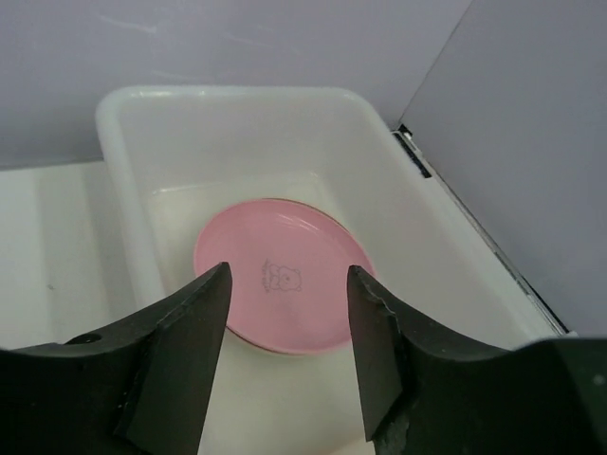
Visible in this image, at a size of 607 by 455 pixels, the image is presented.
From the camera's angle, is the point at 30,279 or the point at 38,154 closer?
the point at 30,279

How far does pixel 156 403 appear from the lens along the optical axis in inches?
2.93

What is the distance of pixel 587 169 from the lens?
0.479 m

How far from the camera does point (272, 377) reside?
0.359 m

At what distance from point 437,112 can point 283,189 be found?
33.5 cm

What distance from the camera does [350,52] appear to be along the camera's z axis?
0.537 metres

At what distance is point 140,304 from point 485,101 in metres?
0.570

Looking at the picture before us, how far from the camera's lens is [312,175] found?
0.534 metres

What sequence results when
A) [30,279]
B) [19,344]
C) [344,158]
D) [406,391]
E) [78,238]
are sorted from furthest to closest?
1. [344,158]
2. [78,238]
3. [30,279]
4. [19,344]
5. [406,391]

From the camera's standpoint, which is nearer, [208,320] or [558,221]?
[208,320]

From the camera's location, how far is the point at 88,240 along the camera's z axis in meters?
0.384

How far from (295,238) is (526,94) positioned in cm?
39.1

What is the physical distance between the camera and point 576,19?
453mm

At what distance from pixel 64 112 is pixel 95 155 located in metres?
0.065

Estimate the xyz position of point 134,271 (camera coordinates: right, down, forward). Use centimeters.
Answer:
(-11.6, 2.6, 25.3)

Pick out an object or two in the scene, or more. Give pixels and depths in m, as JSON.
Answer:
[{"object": "shallow translucent white plastic bin", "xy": [123, 180], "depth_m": 0.292}, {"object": "round pink plate", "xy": [285, 237], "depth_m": 0.438}]

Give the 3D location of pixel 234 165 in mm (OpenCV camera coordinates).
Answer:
(-88, -87, 476)

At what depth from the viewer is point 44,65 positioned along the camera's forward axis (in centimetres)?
37.9
